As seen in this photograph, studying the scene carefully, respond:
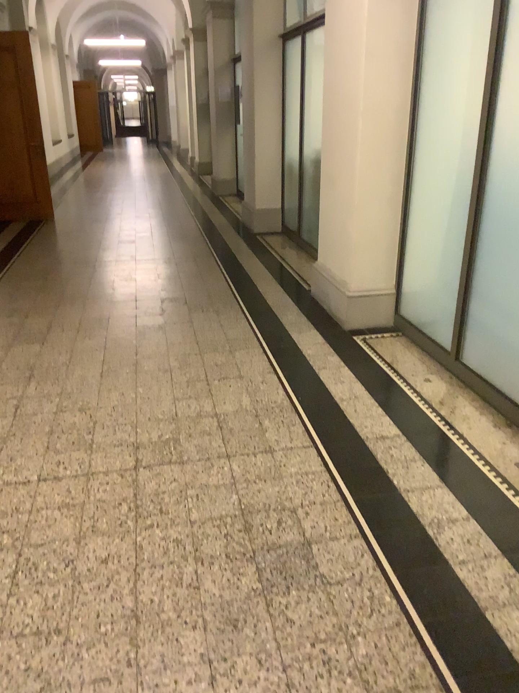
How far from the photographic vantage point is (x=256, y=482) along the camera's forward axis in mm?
2424

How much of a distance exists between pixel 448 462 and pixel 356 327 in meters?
1.63

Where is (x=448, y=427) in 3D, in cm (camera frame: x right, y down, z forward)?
(92, 40, 280)

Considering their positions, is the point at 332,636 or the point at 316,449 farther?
the point at 316,449

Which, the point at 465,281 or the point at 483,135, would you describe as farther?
the point at 465,281

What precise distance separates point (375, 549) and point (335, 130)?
2.67 metres

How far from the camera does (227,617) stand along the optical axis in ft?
5.82

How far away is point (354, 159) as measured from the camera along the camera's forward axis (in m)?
3.68

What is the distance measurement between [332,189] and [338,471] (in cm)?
214

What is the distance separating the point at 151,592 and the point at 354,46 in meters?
3.14

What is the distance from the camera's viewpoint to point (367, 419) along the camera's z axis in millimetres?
2893

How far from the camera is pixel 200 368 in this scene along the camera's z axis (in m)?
3.46

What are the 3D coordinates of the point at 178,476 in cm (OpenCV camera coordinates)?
(-35, 56, 246)

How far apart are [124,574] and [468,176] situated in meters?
2.48

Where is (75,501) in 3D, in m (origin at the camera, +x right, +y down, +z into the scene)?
(-0.74, 0.63, 2.31)

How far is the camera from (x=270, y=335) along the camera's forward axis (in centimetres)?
396

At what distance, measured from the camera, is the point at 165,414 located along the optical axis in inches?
116

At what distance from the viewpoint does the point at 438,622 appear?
1744 mm

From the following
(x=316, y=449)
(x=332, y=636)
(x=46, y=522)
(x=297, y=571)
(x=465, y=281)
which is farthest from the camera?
(x=465, y=281)

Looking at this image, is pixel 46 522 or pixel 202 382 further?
pixel 202 382

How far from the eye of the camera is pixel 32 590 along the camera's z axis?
188cm

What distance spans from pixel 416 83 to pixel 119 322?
2558 millimetres

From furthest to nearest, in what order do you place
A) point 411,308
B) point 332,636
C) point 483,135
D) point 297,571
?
point 411,308, point 483,135, point 297,571, point 332,636
